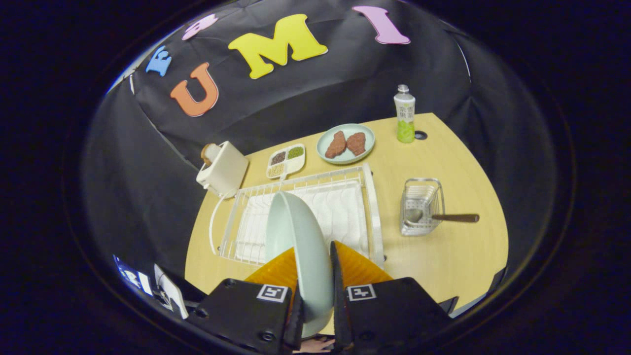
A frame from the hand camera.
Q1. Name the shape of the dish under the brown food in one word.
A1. round

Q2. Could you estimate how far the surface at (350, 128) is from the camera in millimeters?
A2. 603mm

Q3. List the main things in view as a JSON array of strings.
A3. ["gripper", "pale blue-green dish", "white dish rack", "plate with two brown pieces of food", "bottle", "wire basket", "utensil with a dark handle", "divided tray", "white toaster", "table", "colourful letters", "black cloth"]

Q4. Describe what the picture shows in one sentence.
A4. A gripper holds a pale blue-green dish over a white dish rack on a light wooden table, with food, a bottle, a wire basket and a toaster around it and colourful letters on a black backdrop.

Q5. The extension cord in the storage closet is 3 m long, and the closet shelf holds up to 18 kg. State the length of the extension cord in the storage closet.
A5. 3 m

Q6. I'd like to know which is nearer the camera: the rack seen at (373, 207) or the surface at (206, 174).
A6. the rack seen at (373, 207)

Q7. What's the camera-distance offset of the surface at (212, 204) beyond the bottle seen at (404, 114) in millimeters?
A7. 309mm

